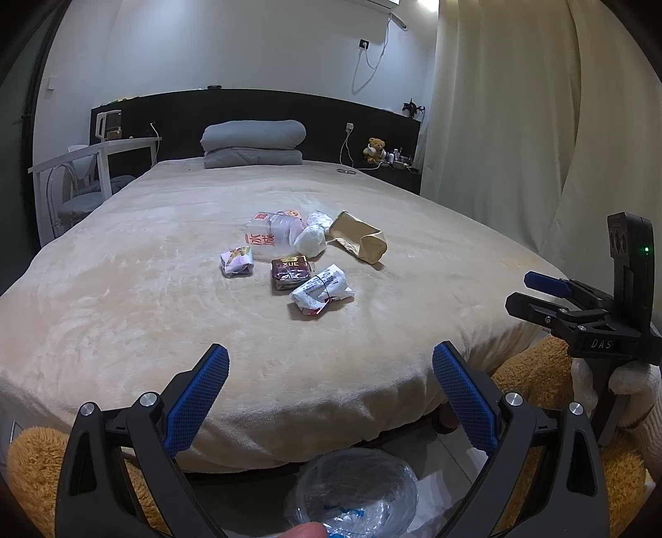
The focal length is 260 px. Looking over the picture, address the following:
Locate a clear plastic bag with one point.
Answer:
(356, 497)

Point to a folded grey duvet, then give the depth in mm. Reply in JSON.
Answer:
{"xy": [253, 143], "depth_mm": 1388}

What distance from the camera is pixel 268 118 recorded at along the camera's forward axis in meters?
1.70

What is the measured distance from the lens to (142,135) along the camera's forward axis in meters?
1.34

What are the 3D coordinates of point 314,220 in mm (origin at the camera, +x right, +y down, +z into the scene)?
(-33, -102, 461)

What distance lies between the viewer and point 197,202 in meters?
0.60

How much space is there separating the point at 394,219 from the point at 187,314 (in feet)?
1.97

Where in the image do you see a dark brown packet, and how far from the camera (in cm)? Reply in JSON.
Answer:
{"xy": [290, 270], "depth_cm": 34.1}

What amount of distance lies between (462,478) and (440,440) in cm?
14.7

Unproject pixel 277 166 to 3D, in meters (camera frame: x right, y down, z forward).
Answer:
(-0.336, -0.668, 1.430)

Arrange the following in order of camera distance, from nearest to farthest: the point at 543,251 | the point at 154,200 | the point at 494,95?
the point at 154,200, the point at 543,251, the point at 494,95

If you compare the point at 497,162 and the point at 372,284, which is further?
the point at 497,162

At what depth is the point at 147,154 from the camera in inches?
55.80

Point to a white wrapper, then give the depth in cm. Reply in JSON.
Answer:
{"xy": [321, 289], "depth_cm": 31.2}

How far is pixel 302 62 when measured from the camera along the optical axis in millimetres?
1574

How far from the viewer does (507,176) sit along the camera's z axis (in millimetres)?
1212

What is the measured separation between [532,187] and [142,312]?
1.68 metres

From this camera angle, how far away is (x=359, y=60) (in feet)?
5.57

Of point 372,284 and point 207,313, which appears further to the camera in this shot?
point 372,284

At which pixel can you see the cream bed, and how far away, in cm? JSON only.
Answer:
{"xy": [124, 313], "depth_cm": 23.5}

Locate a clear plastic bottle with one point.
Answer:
(269, 235)

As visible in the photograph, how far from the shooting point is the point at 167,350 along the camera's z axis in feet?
0.71

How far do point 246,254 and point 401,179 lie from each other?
2.11 metres
